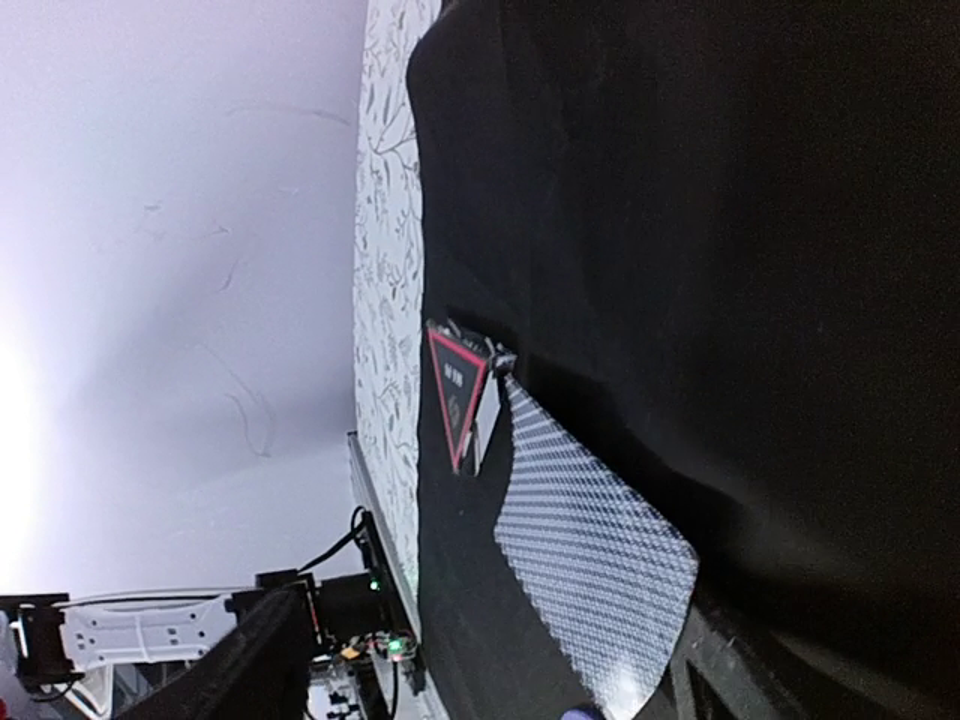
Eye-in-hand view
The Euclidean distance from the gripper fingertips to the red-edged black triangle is 10.4 cm.
